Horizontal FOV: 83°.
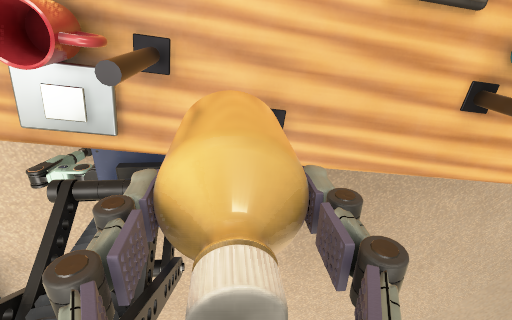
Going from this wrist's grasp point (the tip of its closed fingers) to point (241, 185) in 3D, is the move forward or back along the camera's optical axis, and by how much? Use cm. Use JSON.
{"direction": "back", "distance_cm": 3.3}

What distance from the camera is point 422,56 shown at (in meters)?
0.393

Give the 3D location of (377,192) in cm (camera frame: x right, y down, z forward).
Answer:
(58.4, 15.6, 140.0)

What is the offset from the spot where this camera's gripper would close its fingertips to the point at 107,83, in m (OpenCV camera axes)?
(-0.106, -0.080, 0.091)

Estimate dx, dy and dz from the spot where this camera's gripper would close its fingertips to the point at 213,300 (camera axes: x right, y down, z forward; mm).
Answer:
(0, 16, -65)

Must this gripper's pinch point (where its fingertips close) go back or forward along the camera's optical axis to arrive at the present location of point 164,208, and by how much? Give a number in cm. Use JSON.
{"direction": "back", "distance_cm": 2.2}

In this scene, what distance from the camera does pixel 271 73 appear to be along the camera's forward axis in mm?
384

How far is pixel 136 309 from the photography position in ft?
1.393

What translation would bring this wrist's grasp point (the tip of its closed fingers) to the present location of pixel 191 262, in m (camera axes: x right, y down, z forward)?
(-0.316, 0.500, 1.338)

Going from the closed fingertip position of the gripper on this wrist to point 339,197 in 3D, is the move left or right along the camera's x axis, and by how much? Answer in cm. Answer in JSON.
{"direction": "right", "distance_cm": 4.5}

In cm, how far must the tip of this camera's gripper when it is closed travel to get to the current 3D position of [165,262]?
69.7

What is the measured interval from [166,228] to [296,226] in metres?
0.054

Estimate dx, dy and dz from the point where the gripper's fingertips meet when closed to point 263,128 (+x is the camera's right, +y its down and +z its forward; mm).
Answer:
(14, -33, -11)

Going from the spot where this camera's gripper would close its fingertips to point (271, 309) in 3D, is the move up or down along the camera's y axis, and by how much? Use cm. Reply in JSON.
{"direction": "down", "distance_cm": 2.0}

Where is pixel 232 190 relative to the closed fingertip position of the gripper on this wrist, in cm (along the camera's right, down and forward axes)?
(0.3, -0.9, -3.4)

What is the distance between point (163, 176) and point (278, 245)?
5.4 centimetres

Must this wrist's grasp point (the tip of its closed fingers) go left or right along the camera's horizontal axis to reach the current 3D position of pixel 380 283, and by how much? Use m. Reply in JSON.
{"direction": "right", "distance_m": 0.046}

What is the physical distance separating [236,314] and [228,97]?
0.119m

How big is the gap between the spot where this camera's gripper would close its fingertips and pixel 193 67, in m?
0.280

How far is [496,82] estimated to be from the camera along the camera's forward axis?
419mm
